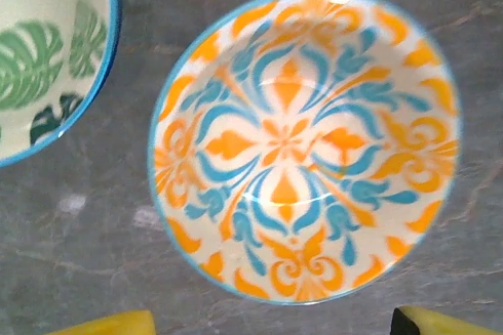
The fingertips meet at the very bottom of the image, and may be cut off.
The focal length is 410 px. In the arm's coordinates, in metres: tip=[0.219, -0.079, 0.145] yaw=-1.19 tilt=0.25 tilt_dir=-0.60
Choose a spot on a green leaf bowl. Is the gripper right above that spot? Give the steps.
Green leaf bowl: at (13, 45)
Going straight down, the gripper lands at: (227, 193)
Error right in the picture: about -0.083 m
Error up in the picture: about 0.067 m
Picture right, in the arm's axes = (cos(yaw), sin(yaw)) = (cos(-1.19), sin(-1.19)) = (0.372, -0.928)
Picture up, in the arm's axes = (-sin(yaw), cos(yaw)) = (0.928, 0.372)
Move = error right * picture right + error up * picture up = -0.083 * (0.372, -0.928) + 0.067 * (0.928, 0.372) = (0.031, 0.102) m
New position = tip + move = (0.219, -0.079) + (0.031, 0.102) = (0.250, 0.023) m
Distance to move = sqrt(0.031^2 + 0.102^2) = 0.107 m
Lined up (within 0.02 m)? 0.107 >= 0.02, so no
